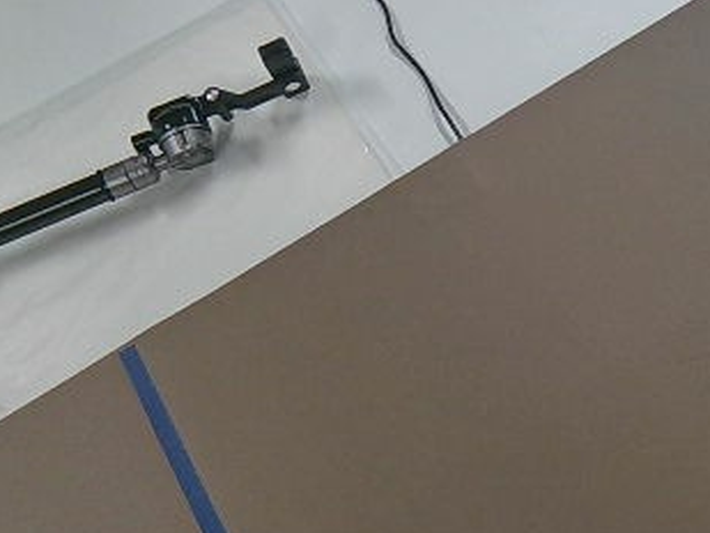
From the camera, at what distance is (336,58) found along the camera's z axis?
802 mm

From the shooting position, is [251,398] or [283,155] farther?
[283,155]

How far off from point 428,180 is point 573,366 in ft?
0.465

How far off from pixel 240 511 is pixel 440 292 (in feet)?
0.489

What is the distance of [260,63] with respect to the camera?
0.820 m

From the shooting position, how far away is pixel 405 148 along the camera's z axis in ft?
2.443

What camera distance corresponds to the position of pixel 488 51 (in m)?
0.768

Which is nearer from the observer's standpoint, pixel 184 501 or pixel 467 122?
pixel 184 501

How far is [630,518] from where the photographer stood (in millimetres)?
474

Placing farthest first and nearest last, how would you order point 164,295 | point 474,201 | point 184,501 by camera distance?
1. point 164,295
2. point 474,201
3. point 184,501

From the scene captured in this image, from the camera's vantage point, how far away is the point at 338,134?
766mm

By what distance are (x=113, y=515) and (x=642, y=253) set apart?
0.977 ft

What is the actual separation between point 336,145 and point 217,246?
0.108 metres

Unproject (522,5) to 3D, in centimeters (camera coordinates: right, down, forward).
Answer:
(12.2, -19.1, 78.1)

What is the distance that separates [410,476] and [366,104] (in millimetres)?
337

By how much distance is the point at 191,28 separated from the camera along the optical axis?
0.855 metres

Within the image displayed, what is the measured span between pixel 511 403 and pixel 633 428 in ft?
0.201

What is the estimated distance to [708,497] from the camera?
46.8 cm

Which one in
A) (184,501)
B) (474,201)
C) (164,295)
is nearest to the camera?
(184,501)

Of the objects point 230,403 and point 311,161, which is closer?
point 230,403

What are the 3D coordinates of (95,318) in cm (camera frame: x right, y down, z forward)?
(-17.1, 3.5, 74.3)

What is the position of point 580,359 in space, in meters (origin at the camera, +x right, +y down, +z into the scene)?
(0.111, 0.046, 0.520)

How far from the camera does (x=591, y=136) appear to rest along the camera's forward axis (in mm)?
583
